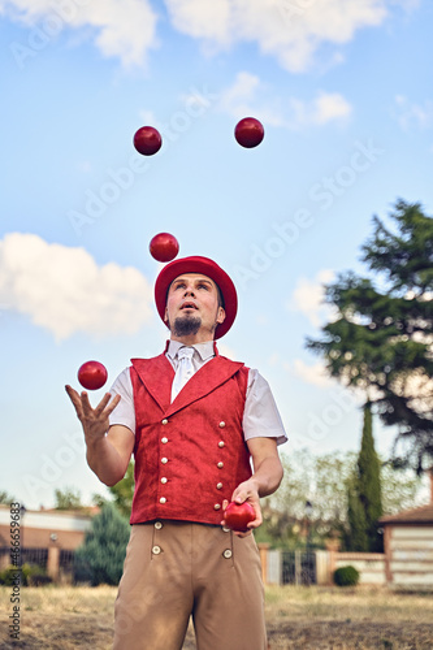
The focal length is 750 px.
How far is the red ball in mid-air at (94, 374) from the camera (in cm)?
301.6
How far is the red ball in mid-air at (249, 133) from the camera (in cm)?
423.4
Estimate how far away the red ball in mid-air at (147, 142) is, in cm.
428.5
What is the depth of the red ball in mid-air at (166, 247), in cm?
400.4
